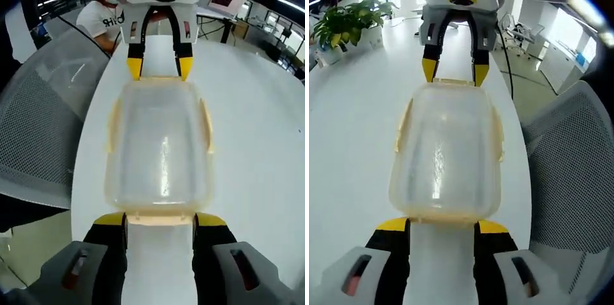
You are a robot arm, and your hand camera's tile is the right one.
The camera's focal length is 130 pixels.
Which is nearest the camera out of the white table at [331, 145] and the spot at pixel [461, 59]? The white table at [331, 145]
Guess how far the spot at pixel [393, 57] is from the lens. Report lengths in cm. ~32.4 cm
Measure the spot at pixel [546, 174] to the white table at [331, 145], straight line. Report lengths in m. ~0.438 m
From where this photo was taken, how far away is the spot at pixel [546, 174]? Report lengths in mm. ~219 mm
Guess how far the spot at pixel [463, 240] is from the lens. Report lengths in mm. ~162 mm
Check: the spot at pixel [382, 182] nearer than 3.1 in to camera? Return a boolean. False
